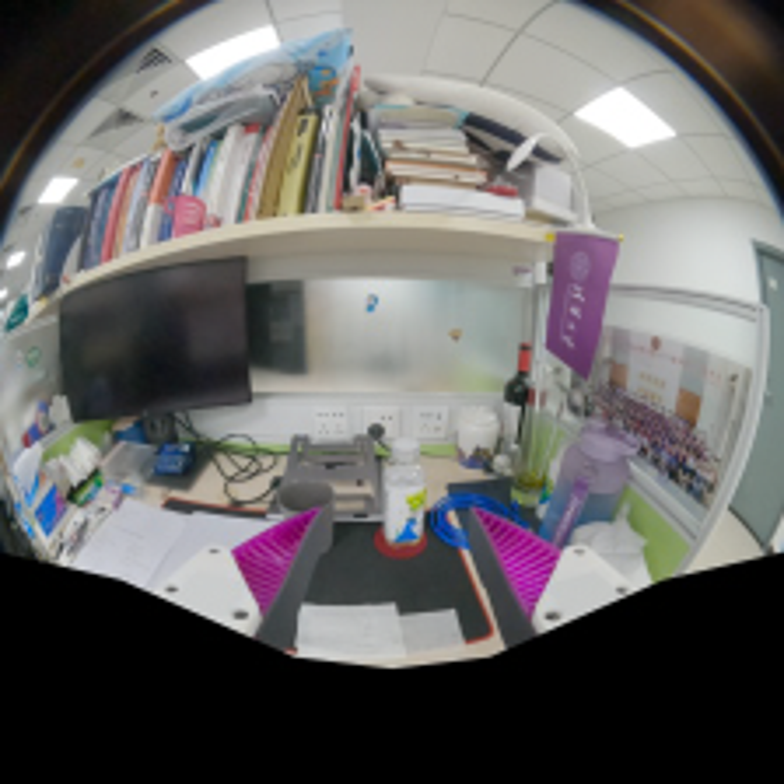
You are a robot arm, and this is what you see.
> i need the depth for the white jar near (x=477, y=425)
24.2 inches
